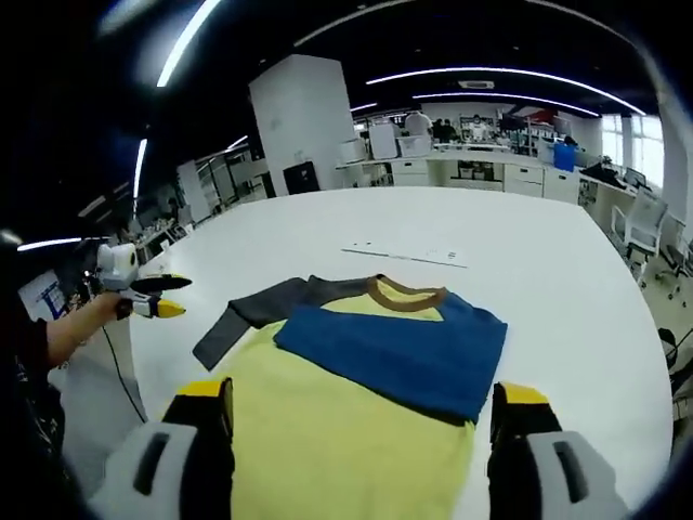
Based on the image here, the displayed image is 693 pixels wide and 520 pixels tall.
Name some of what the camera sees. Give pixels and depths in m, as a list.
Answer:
- blue sleeve (395,352): 0.273 m
- white pillar (303,119): 2.244 m
- brown collar (406,290): 0.375 m

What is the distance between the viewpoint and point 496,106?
150.36 inches

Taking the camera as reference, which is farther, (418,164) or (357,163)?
(357,163)

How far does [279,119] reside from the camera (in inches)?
92.54

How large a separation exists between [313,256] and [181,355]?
1.269 feet

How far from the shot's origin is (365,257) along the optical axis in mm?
505

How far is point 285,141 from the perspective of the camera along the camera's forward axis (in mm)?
2497

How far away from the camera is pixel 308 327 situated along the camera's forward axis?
33.8 centimetres

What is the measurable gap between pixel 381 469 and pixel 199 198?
22.997 feet

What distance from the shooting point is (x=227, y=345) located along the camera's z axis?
33.9 centimetres

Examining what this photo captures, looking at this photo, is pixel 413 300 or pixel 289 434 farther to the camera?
pixel 413 300

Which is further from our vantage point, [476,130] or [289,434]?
[476,130]

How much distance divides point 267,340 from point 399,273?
263 mm

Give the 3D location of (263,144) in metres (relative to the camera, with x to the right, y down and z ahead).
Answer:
(-1.335, -1.885, 2.662)

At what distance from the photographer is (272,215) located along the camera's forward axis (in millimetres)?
1059

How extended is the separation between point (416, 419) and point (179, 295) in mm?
709

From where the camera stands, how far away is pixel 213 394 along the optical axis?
0.076 meters

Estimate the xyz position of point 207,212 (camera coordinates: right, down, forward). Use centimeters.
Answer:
(-425.5, -181.4, 528.5)
